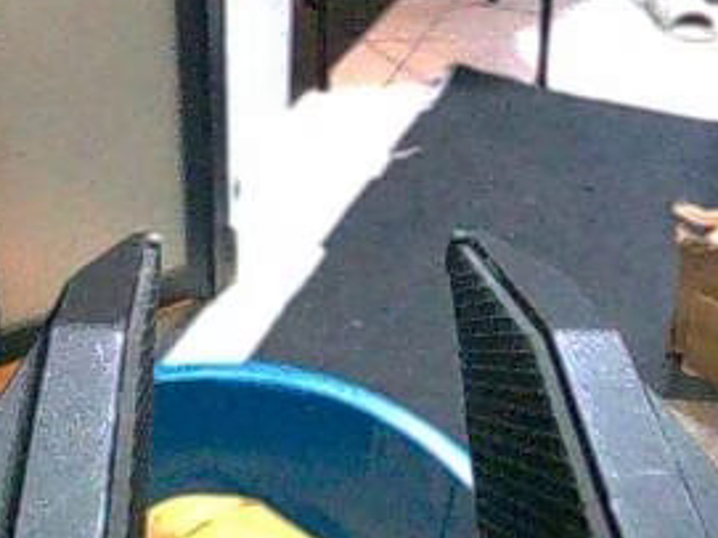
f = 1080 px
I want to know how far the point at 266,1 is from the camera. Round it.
Approximately 1.3 m
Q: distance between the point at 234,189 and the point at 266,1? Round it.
Approximately 0.2 m
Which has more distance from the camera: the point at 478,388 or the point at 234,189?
The point at 234,189
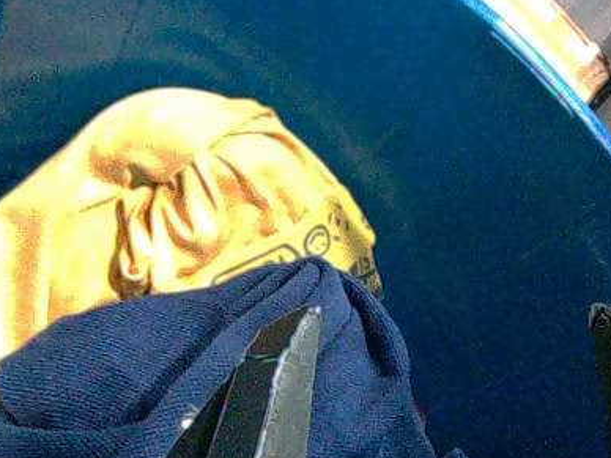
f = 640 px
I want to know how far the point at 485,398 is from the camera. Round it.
Approximately 0.3 m
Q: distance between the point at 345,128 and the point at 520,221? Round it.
Approximately 0.1 m
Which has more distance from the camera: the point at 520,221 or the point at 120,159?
The point at 520,221
